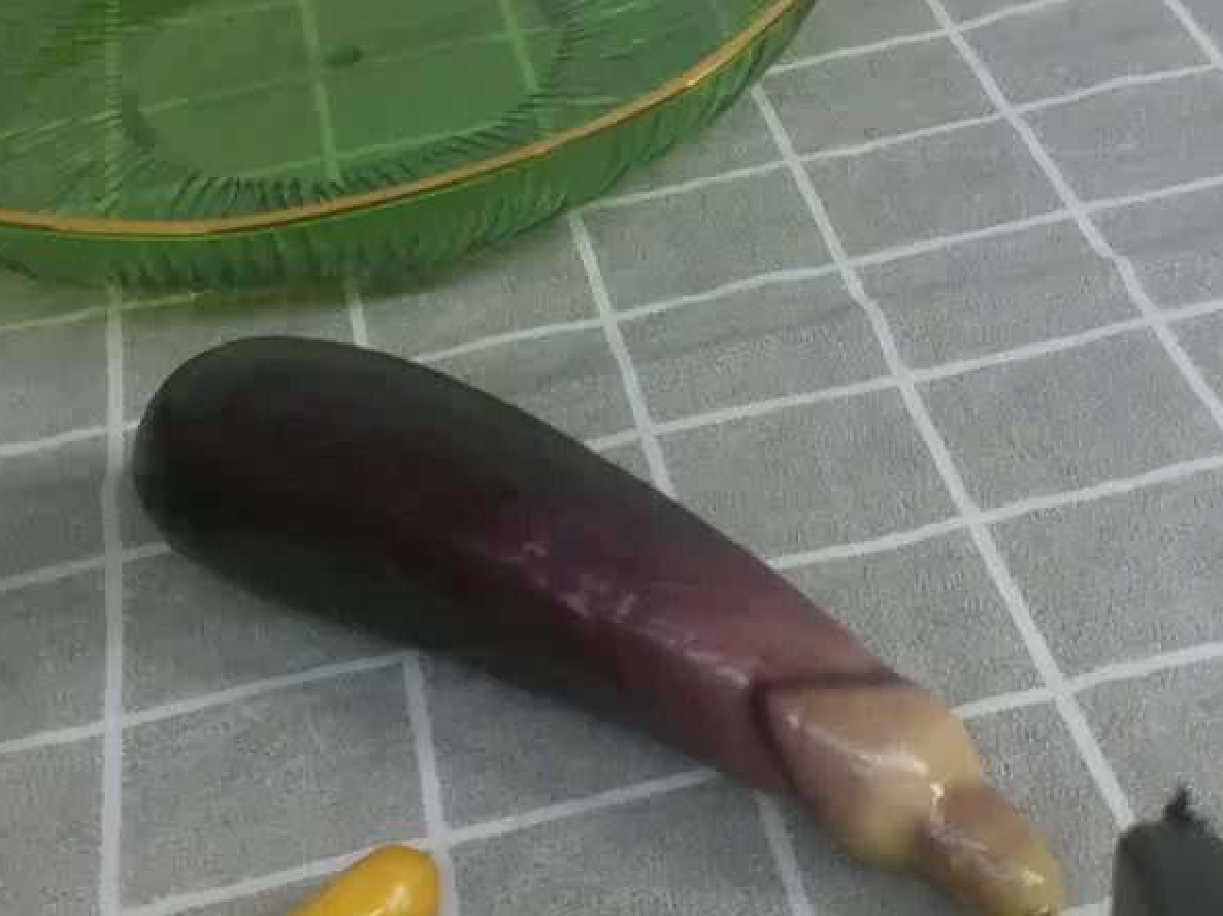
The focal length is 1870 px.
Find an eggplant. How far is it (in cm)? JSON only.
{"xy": [374, 492], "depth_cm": 28.0}
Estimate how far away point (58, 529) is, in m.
0.335
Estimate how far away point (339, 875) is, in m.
0.272
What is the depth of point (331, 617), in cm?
29.9
